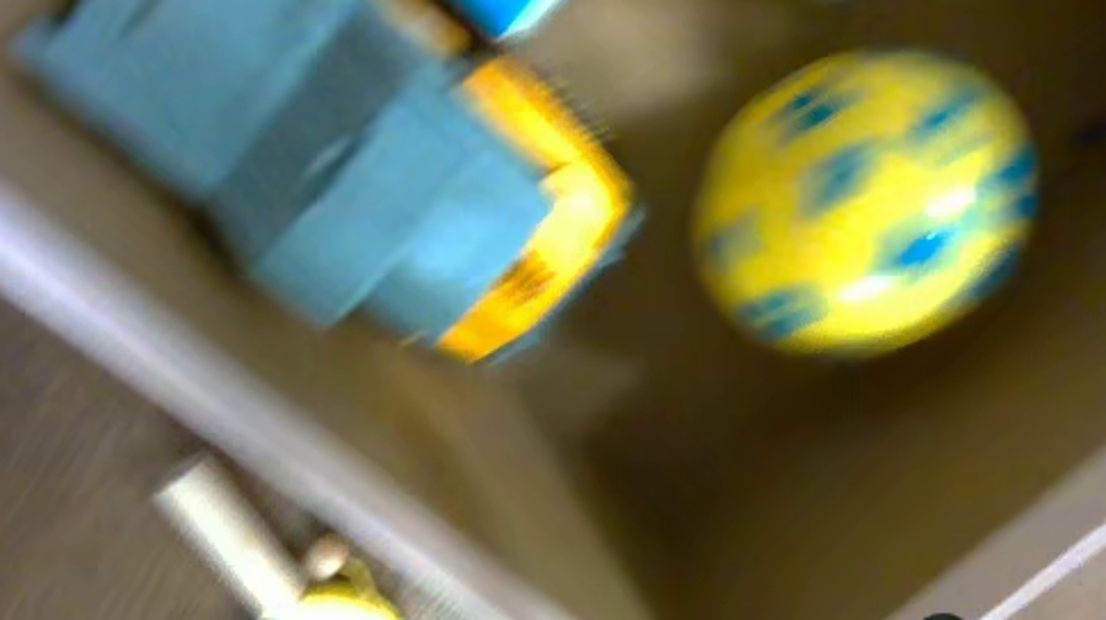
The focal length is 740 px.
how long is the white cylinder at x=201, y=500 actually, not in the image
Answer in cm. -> 5.3 centimetres
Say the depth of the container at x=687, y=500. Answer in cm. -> 22.8 centimetres
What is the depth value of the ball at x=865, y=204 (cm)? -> 14.3 centimetres
